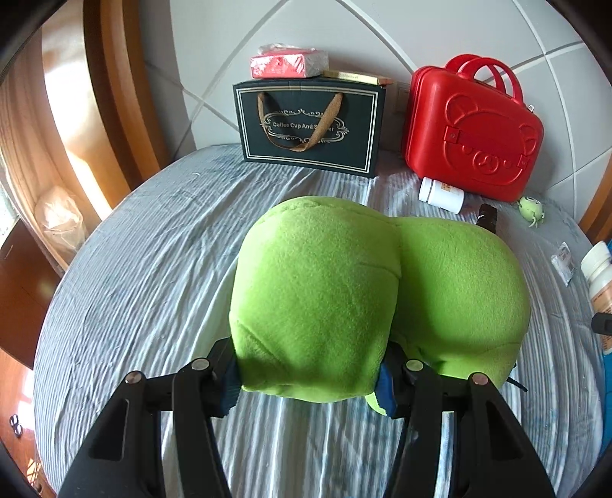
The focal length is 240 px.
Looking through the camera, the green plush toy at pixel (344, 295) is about 8.5 centimetres away.
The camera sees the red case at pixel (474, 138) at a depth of 29.3 centimetres.
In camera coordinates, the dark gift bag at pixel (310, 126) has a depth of 37.7 centimetres.
